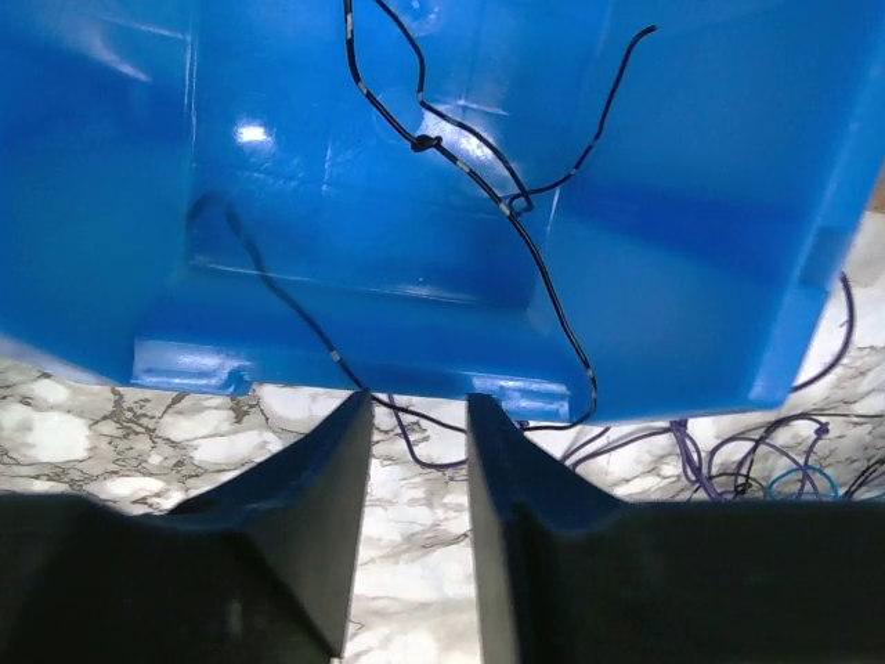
depth from camera for the blue bin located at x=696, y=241 Answer: approx. 12.5 centimetres
Is the blue bin on the left or right of the gripper as seen in the photo? Answer: right
